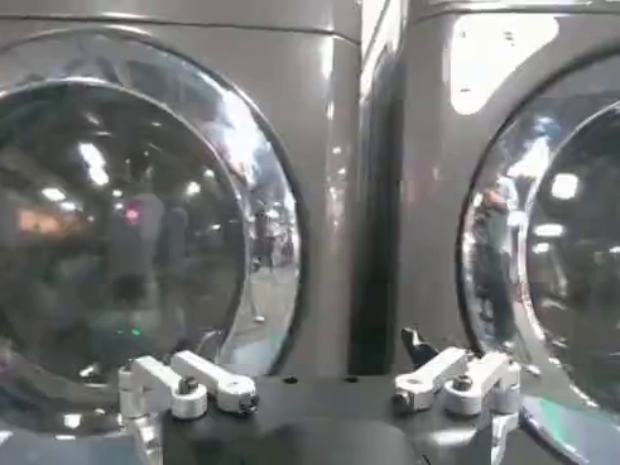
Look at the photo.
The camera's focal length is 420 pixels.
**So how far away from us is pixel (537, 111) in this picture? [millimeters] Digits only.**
499

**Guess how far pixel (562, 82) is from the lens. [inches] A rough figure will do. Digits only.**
20

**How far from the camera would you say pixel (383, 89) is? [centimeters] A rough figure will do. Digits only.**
58

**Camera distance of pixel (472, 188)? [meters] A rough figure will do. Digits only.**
0.50

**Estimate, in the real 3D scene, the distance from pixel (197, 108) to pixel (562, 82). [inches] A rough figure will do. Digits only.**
17

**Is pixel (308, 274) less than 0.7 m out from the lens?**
yep

